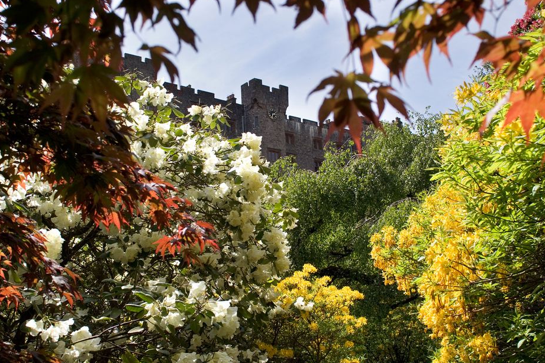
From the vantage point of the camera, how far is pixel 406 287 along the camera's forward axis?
19.6 feet

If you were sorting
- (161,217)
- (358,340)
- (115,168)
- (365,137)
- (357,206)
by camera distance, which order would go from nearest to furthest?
(115,168) < (161,217) < (358,340) < (357,206) < (365,137)

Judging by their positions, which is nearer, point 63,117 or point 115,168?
point 63,117

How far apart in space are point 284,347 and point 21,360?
6107mm

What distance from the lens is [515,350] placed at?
4.84 metres

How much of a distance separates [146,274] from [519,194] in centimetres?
302

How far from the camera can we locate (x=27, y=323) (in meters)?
3.20

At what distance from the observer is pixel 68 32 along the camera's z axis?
129 cm

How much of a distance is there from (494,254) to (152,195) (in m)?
2.95

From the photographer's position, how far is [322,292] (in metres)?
8.30

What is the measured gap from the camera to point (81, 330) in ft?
11.2

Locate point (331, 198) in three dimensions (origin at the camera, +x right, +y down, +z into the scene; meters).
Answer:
(1.44, 0.41, 13.38)

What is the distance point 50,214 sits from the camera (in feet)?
14.9

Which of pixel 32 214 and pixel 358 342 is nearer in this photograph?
pixel 32 214

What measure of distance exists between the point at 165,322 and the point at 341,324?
18.2 feet

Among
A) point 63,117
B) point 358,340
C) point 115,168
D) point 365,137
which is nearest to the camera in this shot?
point 63,117

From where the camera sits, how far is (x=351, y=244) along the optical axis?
41.7 feet

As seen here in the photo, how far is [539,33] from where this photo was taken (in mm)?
3143

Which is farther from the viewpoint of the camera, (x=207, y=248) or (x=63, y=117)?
(x=207, y=248)

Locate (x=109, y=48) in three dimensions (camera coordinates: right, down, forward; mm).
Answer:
(-385, -316, 1314)

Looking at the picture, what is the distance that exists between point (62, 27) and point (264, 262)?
3451mm

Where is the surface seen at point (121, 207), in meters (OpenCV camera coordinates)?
(-0.72, 0.12, 2.64)

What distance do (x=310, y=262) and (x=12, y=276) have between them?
968 centimetres
